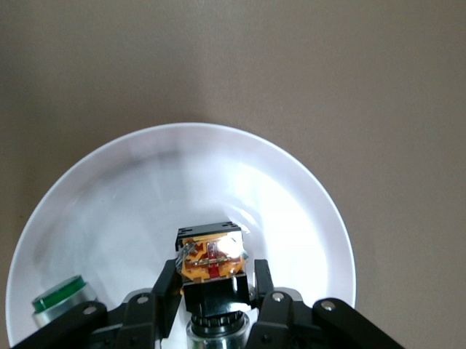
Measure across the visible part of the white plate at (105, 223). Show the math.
Physical size ≈ 16.3 cm
Opposite edges: (18, 243), (335, 206)
Apparent size = √((335 - 18)² + (243 - 206)²) = 319 px
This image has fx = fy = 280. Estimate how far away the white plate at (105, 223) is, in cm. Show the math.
Distance = focal length × physical size / apparent size = 280 × 16.3 / 319 = 14.3 cm
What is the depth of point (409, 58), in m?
0.18
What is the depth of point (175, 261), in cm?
15.5
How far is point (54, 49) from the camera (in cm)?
15.4
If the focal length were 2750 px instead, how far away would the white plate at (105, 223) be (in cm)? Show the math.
Distance = focal length × physical size / apparent size = 2750 × 16.3 / 319 = 140.5 cm
